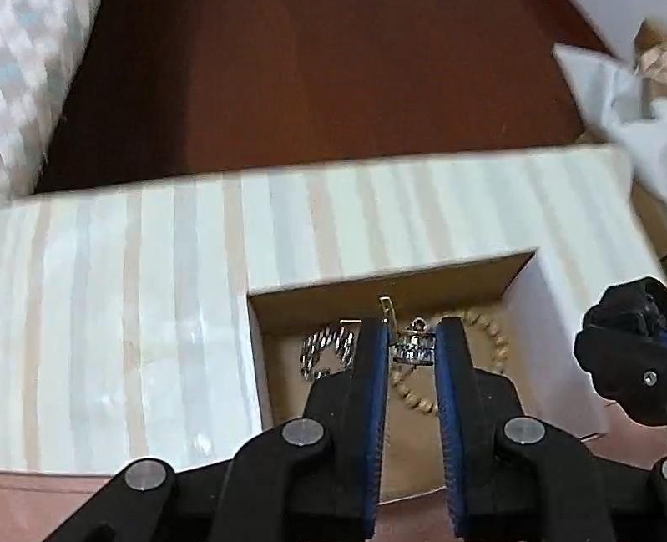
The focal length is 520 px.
How far back from the lens is point <339, 222>? -> Approx. 37.9 cm.
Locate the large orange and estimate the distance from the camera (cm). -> This photo doesn't show any large orange.
